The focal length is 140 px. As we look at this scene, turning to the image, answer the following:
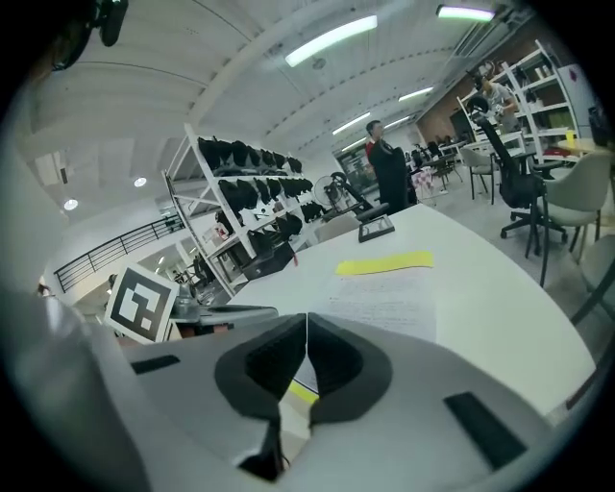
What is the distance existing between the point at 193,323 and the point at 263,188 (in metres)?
1.251

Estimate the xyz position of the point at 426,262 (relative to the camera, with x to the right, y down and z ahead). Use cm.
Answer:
(18.8, 3.2, 18.9)

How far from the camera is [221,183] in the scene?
0.864m

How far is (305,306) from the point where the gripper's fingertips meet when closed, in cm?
19.5

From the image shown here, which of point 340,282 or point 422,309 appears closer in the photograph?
point 422,309

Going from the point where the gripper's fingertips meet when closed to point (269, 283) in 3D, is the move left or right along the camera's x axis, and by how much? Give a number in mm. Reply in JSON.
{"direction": "left", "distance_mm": 127}

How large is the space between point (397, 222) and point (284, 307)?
0.411 meters

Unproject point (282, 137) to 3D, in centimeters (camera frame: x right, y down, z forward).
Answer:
(-58.8, -253.9, 304.0)

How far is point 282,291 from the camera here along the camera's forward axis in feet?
1.309

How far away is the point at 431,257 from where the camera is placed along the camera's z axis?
0.648ft

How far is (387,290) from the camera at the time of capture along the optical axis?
19.1cm

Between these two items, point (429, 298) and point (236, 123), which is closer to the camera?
point (429, 298)

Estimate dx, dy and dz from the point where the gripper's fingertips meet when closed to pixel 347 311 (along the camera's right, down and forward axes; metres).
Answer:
(0.067, 0.049, 0.091)

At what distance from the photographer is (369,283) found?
0.226m

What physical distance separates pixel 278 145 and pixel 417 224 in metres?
3.994

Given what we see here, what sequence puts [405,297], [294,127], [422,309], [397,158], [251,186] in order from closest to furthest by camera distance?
[422,309] → [405,297] → [397,158] → [251,186] → [294,127]

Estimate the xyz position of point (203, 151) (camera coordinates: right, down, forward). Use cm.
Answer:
(-72.5, -64.3, 79.1)

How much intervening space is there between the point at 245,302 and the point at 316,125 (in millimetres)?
4279

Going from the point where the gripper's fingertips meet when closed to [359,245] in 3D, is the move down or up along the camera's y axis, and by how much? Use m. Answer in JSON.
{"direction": "up", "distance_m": 0.044}

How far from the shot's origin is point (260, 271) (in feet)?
1.998

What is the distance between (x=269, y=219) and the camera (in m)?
1.207

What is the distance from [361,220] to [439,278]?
69.5 cm

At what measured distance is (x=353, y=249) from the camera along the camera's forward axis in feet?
1.355

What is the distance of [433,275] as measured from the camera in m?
0.163

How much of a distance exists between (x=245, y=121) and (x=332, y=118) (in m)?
2.392

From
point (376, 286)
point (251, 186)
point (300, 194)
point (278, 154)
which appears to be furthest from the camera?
point (300, 194)

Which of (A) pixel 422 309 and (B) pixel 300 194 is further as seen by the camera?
(B) pixel 300 194
